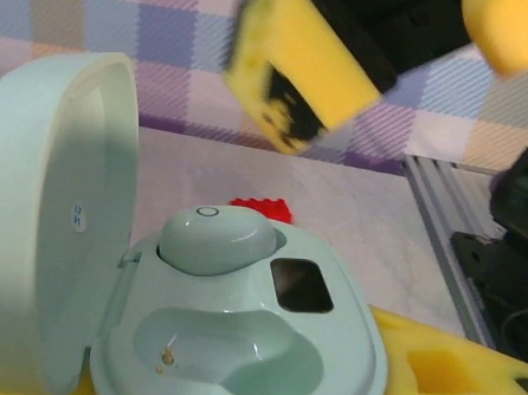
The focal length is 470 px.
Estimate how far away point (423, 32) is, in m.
0.17
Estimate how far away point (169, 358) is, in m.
0.06
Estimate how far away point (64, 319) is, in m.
0.06
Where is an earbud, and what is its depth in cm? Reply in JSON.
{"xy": [206, 240], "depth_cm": 8.3}
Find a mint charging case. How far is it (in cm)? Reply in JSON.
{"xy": [263, 350], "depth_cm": 6.4}
